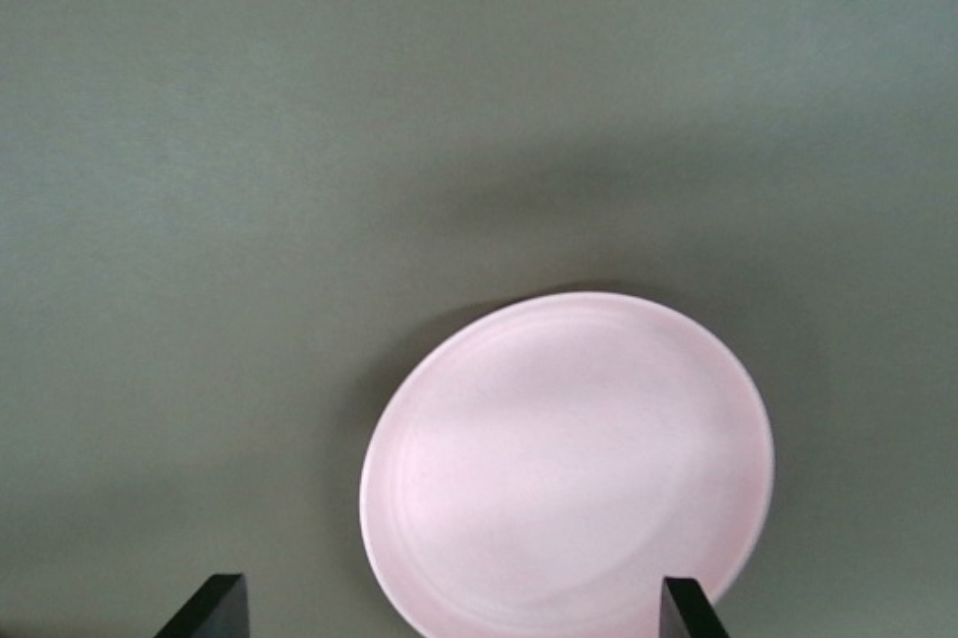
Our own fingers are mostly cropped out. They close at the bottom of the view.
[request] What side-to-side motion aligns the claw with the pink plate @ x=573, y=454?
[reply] 48 millimeters to the right
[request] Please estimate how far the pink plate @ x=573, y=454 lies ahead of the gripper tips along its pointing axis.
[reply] 189 millimeters
